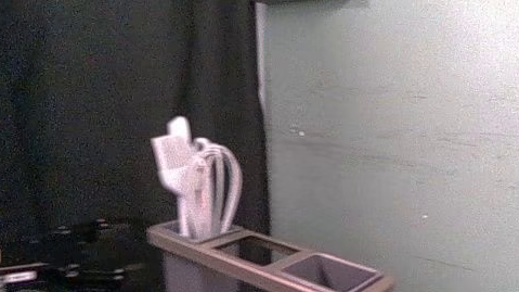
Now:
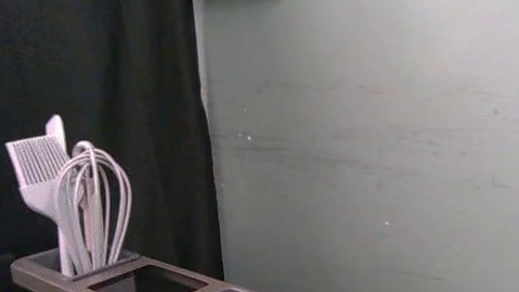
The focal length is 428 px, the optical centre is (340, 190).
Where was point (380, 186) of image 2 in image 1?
[421, 182]
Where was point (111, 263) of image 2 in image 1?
[222, 232]
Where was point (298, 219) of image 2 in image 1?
[343, 210]
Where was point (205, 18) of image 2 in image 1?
[266, 25]
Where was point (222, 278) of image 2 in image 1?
[270, 260]
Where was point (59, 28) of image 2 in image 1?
[144, 33]
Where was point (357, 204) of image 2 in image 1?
[398, 198]
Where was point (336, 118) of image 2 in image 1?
[383, 119]
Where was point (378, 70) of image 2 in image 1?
[424, 77]
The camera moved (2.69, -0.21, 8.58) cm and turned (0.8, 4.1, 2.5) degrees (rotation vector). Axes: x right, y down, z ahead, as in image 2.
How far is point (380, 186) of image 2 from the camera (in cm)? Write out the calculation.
In image 1: (421, 182)
Lens distortion: small
Corrected for the turn = (421, 182) rotated by (-0.8, -4.1, -2.5) degrees = (389, 185)
Shift in x = 389 - 380 = 9 px, too small to triangulate
Estimated depth ≈ 78.4 cm
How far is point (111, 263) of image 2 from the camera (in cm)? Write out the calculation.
In image 1: (222, 232)
Lens distortion: small
Corrected for the turn = (222, 232) rotated by (-0.8, -4.1, -2.5) degrees = (190, 245)
Shift in x = 190 - 111 = 79 px
Pixels from centre = 190 - 340 = -150 px
Depth = (focal length × move right - pixels from centre × move ahead) / shift = (428 × 2.69 - (-150) × 8.58) / 79 = (1151.32 - (-1287)) / 79 = 2438.32 / 79 = 30.9 cm
